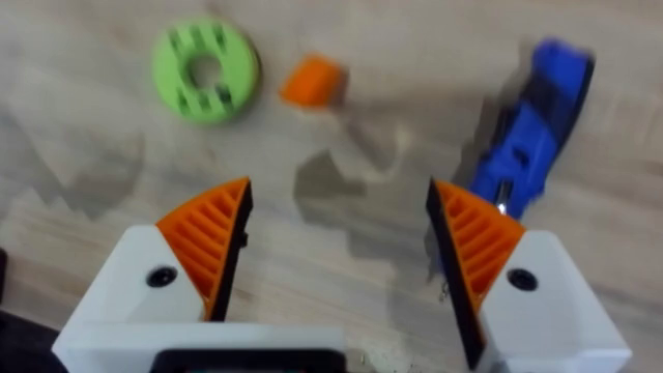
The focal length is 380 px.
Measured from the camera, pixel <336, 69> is 328 millimeters away.
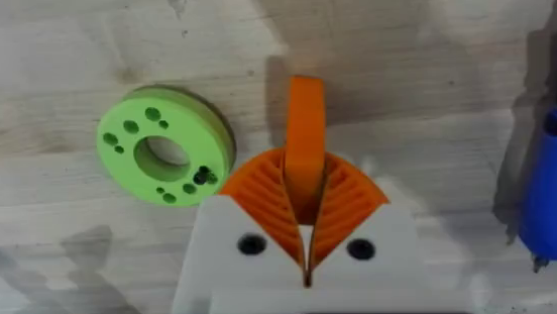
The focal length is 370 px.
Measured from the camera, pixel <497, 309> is 335 millimeters away.
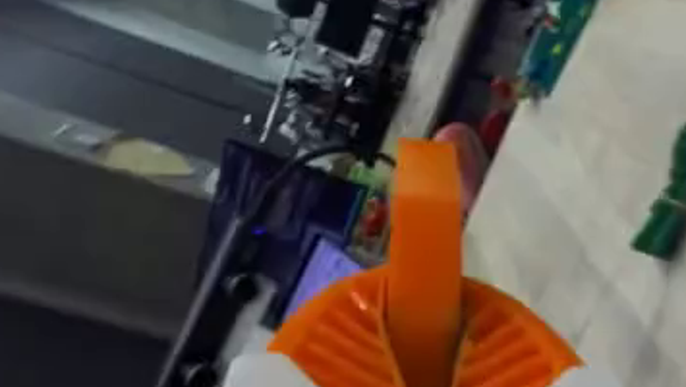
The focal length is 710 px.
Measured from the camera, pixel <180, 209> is 2131 millimeters away.
